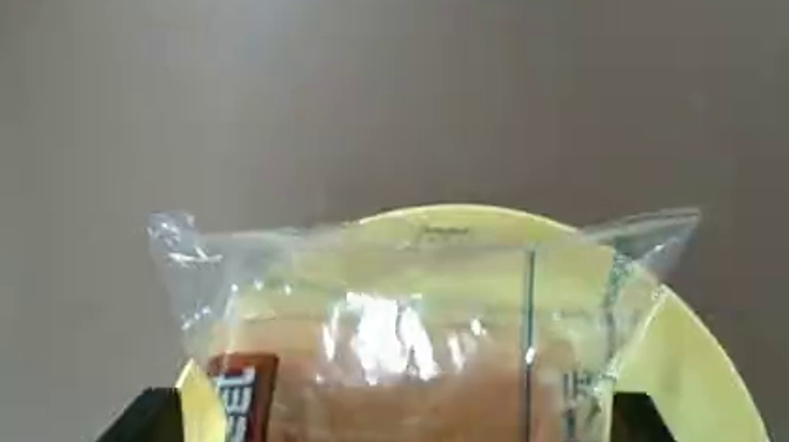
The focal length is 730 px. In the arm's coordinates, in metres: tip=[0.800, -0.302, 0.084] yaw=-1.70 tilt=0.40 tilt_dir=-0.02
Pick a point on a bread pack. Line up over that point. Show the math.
Bread pack: pixel (398, 437)
Spot straight below the gripper: (401, 401)
Gap right in the image ≈ 0.000 m
Gap up in the image ≈ -0.007 m
Image right, in the arm's axes = (cos(yaw), sin(yaw)) = (cos(-1.70), sin(-1.70)) = (-0.129, -0.992)
Image up, in the arm's axes = (-sin(yaw), cos(yaw)) = (0.992, -0.129)
Move = gap right * image right + gap up * image up = 0.000 * (-0.129, -0.992) + (-0.007) * (0.992, -0.129) = (-0.007, 0.001) m
Target = tip + move = (0.800, -0.302) + (-0.007, 0.001) = (0.793, -0.301) m
Length of the move = sqrt((-0.007)^2 + 0.001^2) = 0.007 m
Lined up to begin with (within 0.02 m)? 0.007 < 0.02, so yes
